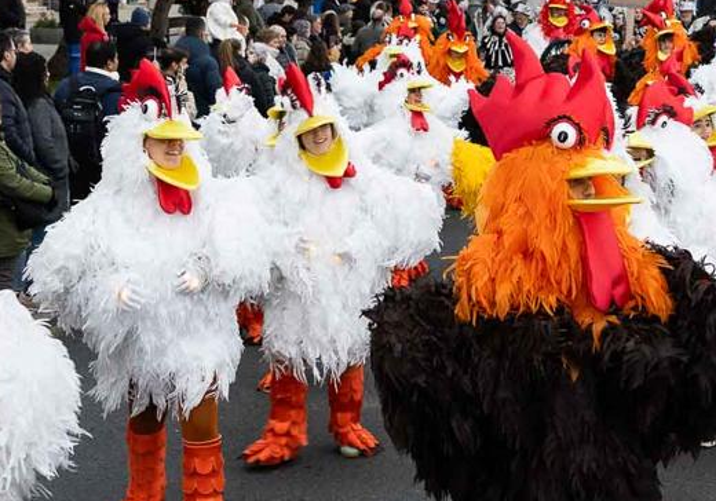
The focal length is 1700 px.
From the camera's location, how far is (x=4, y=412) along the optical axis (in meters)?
4.98

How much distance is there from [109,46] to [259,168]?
356 cm

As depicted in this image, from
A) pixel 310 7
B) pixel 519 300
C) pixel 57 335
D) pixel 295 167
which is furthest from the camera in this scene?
pixel 310 7

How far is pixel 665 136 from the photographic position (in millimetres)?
9096

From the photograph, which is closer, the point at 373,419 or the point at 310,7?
the point at 373,419

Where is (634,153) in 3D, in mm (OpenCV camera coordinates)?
(1414, -496, 8720)

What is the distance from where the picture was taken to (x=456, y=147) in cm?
1252

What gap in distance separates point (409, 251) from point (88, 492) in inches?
76.8

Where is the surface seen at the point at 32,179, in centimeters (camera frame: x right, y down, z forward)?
(-187, -41, 987)

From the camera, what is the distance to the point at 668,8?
19.5 metres

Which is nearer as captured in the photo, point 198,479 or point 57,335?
point 198,479

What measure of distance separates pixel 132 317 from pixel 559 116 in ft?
7.46

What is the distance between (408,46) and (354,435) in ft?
28.8

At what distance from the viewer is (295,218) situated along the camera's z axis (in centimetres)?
809

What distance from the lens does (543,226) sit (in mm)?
5039

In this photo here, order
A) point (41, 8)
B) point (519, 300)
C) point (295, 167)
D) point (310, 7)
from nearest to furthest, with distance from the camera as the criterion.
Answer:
point (519, 300)
point (295, 167)
point (310, 7)
point (41, 8)

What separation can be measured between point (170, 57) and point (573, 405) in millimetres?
7514

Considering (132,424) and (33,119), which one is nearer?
(132,424)

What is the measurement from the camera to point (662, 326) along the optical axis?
16.4 feet

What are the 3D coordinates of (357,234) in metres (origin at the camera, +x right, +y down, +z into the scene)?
(0.00, -0.07, 8.06)

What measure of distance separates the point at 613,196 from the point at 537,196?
0.73 ft

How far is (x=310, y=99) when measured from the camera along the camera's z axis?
817cm

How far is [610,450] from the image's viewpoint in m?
5.06
